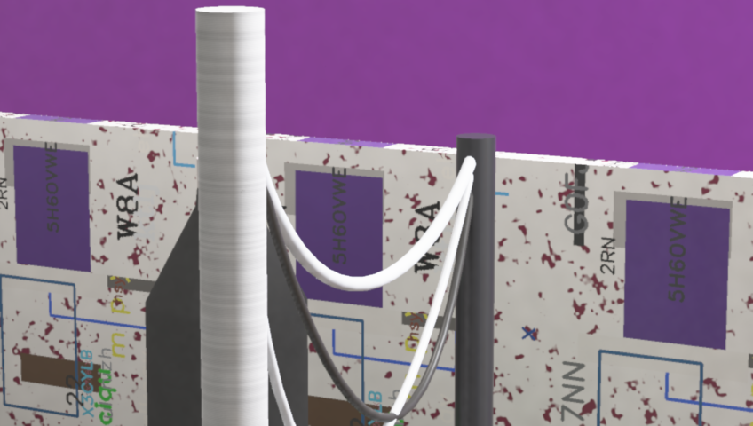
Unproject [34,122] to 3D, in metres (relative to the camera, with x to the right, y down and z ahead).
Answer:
(-0.239, -0.064, 1.472)

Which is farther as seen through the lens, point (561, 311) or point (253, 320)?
point (561, 311)

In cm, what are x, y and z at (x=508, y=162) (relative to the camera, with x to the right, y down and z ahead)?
(8.1, -3.1, 129.8)

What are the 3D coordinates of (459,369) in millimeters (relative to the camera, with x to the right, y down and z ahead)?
(43, 81, 1095)

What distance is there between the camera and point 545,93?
462.3 cm

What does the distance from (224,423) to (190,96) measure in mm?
4525

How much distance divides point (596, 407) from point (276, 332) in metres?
0.268

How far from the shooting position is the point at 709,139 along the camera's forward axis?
4379mm

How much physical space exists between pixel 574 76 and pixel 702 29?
13.31 inches

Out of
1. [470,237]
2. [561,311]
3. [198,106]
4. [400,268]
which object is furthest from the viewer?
[561,311]

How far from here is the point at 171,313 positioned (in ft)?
3.639

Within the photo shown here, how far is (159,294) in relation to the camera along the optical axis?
44.19 inches

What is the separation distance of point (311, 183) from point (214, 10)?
0.573 m

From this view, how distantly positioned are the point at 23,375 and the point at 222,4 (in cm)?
374.0

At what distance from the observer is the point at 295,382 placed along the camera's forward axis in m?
1.128

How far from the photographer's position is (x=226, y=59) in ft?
2.604

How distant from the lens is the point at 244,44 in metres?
0.794

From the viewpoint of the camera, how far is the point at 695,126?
14.417ft

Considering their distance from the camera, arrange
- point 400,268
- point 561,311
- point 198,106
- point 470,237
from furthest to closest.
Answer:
point 561,311, point 470,237, point 400,268, point 198,106

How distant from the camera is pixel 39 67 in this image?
18.540ft

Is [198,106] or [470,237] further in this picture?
[470,237]

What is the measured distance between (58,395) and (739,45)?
9.852 feet
